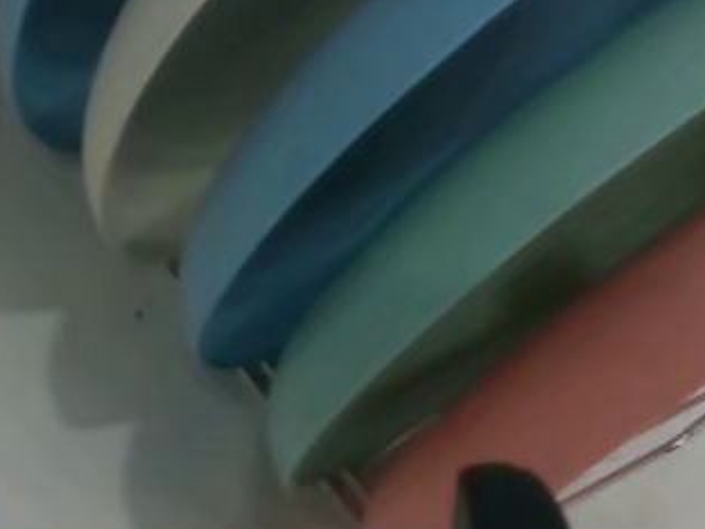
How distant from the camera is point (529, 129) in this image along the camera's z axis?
0.857 feet

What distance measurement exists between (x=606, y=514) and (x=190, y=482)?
0.463ft

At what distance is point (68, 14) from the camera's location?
325 mm

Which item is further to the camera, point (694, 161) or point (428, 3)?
point (694, 161)

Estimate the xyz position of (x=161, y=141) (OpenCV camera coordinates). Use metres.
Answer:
(-0.052, -0.034, 0.372)

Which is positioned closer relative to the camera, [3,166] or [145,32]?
[145,32]

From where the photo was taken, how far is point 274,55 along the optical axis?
0.381 meters

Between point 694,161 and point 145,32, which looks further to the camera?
point 694,161

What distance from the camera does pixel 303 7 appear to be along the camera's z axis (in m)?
0.371

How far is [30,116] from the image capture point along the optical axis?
1.137ft

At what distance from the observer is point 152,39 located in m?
0.286

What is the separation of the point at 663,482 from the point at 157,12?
262mm

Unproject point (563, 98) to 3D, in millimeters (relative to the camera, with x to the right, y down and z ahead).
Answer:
(39, -31, 260)

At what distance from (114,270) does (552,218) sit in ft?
0.601

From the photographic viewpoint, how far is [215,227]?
303 mm

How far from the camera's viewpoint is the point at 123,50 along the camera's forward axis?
0.967 ft

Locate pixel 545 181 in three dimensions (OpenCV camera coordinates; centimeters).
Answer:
(3.5, -1.5, 25.6)

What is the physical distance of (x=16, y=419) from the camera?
1.221 ft

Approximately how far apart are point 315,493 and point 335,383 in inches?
4.56

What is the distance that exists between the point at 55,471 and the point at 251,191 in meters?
0.125

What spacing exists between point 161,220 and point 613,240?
124 millimetres
